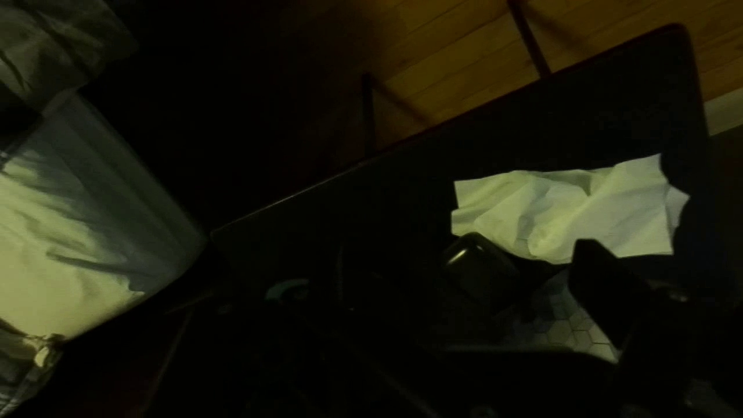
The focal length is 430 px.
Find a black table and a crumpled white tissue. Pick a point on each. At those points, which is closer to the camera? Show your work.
Black table: pixel (349, 209), depth ≈ 43.3 cm
Crumpled white tissue: pixel (562, 214), depth ≈ 39.1 cm
Comparison: 39.1 < 43.3
Closer to the camera: crumpled white tissue
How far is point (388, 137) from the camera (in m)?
1.178
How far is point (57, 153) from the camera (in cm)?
54.4
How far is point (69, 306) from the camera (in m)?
0.617
